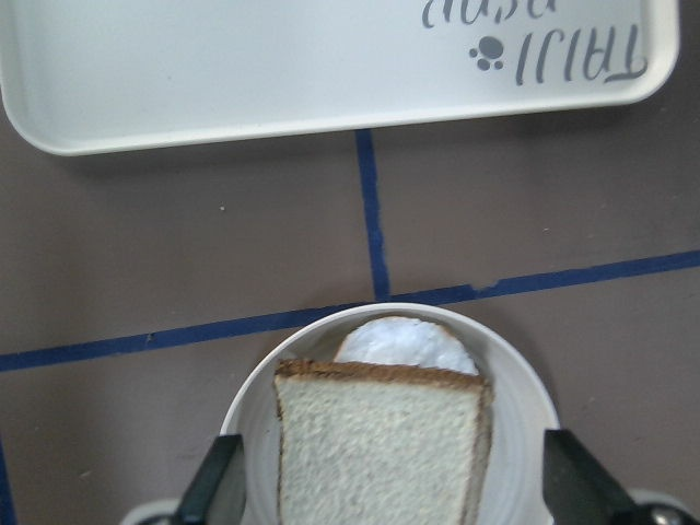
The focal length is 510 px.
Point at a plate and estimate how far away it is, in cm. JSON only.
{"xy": [523, 409], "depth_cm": 29.9}
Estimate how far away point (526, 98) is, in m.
0.298
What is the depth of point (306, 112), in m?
0.291
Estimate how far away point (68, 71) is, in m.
0.282
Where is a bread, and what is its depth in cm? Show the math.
Location: (387, 442)
Edges: (281, 442), (489, 442)
Span in pixels = 489 - 281 = 208 px
True span ≈ 11.5 cm
Depth = focal length · true span / span in pixels = 510 · 11.5 / 208 = 28.2 cm
